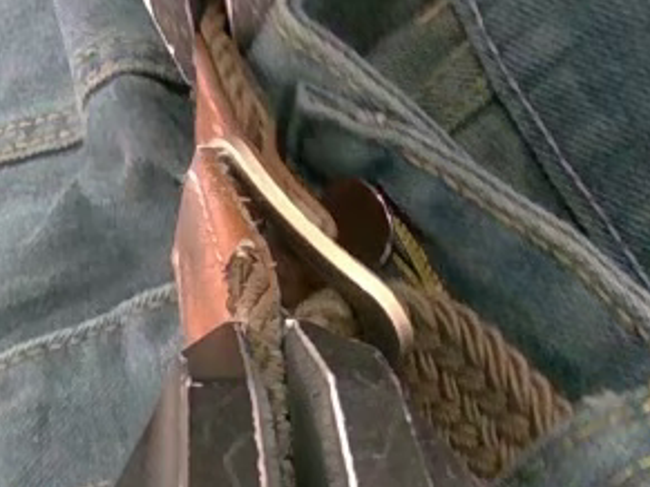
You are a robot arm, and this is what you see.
From where the picture was taken, the surface at [456, 255] is about 0.14 m away.
The z-distance from the camera to the surface at [425, 329] is 0.11 m.
The estimated depth of the surface at [485, 244] from the camera is 0.14 m.
The camera is separated from the surface at [257, 432] by 0.07 m.
From the viewpoint of this photo, the surface at [646, 173] is 0.15 m away.
Seen from the camera, the surface at [463, 447] lies at a depth of 0.10 m.
In this image, the depth of the surface at [356, 271] is roughly 0.10 m.
